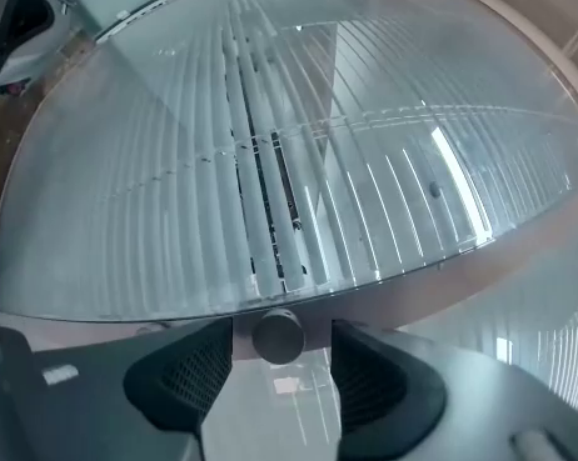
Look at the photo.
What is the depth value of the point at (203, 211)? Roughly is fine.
0.14 meters

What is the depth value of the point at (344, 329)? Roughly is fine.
0.08 meters

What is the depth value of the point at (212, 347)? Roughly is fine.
0.07 meters

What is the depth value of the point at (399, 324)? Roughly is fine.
0.12 meters

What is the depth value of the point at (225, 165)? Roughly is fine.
0.15 meters

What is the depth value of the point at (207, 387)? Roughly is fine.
0.07 meters

